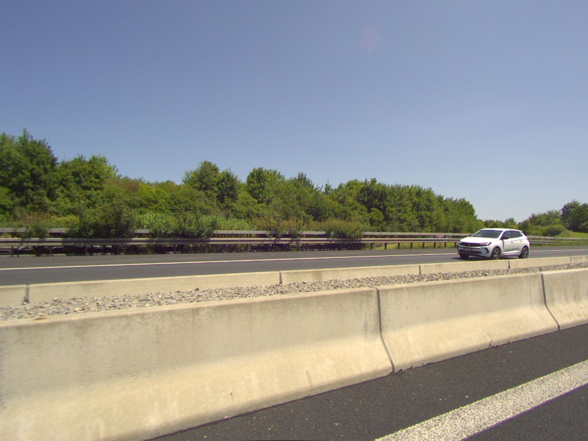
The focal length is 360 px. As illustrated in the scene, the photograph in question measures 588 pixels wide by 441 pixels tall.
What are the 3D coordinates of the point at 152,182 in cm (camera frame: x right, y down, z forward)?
(-1840, -474, 4662)

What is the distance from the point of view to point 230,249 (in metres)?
18.6

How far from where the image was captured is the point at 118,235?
16.4 meters

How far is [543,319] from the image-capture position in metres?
5.48

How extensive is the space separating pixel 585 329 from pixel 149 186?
43808 millimetres

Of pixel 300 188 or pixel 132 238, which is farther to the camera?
pixel 300 188

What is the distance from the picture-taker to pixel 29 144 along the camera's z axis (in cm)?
3559

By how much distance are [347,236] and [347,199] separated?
1696 inches

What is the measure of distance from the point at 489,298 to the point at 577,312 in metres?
2.31

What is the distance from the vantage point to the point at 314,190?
5754 cm

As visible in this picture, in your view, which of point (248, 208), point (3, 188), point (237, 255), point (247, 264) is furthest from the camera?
point (248, 208)

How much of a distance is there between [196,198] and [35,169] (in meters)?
16.8

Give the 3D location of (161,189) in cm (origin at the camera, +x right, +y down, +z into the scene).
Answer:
(-1604, -366, 4347)

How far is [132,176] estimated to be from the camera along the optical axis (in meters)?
46.7

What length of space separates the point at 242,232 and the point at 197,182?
28.6m

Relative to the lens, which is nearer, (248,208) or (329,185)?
(248,208)

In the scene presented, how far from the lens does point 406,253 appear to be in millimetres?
19846

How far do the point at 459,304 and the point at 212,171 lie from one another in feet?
156

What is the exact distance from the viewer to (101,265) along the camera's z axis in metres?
11.6

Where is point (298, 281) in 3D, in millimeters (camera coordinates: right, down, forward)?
(71, 959, 5947)

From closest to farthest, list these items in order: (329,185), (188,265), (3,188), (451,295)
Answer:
(451,295) < (188,265) < (3,188) < (329,185)

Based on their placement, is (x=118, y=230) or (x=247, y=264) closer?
(x=247, y=264)

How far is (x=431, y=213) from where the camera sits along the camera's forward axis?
3172 inches
